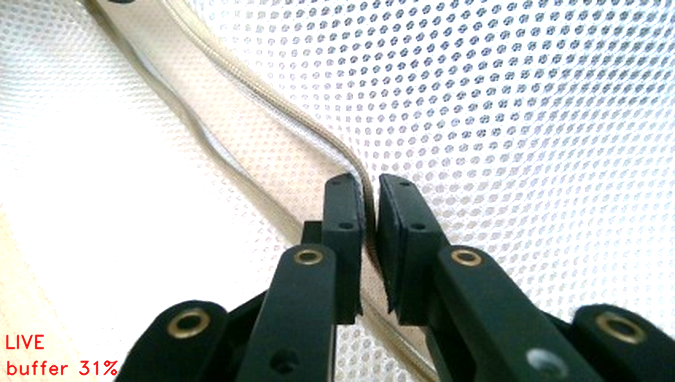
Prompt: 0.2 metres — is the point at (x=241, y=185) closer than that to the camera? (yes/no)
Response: Yes

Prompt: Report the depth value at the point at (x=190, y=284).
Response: 0.116 metres

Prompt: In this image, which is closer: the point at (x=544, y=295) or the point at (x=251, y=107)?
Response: The point at (x=544, y=295)

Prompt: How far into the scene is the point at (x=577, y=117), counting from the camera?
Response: 0.118 metres

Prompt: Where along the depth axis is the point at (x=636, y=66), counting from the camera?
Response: 0.112 metres

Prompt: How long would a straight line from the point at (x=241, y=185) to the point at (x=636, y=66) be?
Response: 0.145 metres

